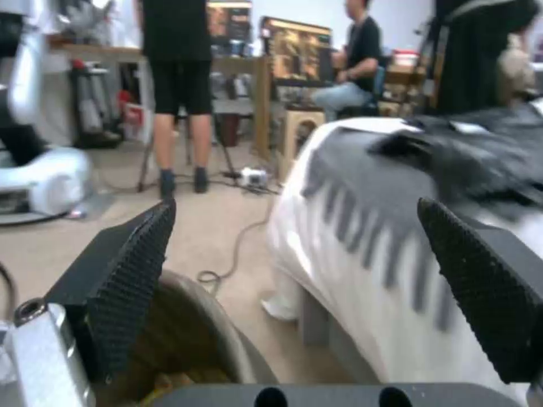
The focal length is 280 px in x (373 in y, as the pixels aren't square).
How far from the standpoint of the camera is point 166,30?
5.289ft

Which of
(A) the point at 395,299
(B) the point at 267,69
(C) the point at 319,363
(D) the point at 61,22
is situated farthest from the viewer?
(B) the point at 267,69

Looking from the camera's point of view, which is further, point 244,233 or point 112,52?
point 112,52

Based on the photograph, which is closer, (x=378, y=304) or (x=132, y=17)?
(x=378, y=304)

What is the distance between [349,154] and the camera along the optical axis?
60.0 cm

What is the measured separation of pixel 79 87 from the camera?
2557 mm

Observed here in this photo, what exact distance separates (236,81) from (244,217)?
1.97 metres

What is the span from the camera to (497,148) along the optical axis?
35.0 centimetres

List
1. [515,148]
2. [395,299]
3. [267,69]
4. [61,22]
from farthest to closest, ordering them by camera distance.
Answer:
1. [267,69]
2. [61,22]
3. [395,299]
4. [515,148]

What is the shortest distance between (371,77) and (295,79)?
66.1cm

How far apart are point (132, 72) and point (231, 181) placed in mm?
2057

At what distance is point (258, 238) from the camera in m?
1.50

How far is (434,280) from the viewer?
0.37m

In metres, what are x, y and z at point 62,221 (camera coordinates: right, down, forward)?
(-1.176, 0.097, 1.555)

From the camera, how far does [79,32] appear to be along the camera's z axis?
6.468 feet

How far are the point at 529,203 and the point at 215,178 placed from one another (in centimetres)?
206.8

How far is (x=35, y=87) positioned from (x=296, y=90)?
155.4 centimetres

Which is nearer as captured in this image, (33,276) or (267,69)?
(33,276)

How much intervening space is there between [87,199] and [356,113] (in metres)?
2.00

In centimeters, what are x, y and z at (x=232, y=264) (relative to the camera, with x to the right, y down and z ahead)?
(-18.2, 22.8, 130.0)

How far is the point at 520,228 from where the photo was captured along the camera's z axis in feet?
0.97

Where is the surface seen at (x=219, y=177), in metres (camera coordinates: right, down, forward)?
(-0.416, -0.131, 2.233)

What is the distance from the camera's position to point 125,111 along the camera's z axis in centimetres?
291.7
